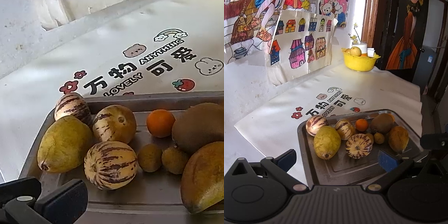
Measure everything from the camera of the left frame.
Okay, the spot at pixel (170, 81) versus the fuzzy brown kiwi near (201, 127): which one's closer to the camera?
The fuzzy brown kiwi near (201, 127), it seems.
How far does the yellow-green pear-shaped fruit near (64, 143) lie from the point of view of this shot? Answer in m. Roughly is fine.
Roughly 0.31 metres from the viewpoint.
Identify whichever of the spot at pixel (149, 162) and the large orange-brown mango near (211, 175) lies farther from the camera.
The spot at pixel (149, 162) is the more distant one.
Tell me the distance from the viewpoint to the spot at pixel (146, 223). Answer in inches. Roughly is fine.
It's about 10 inches away.
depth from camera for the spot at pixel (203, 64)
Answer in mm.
It's 414 millimetres away.
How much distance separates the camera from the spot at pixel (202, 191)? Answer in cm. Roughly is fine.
I'd say 23 centimetres.
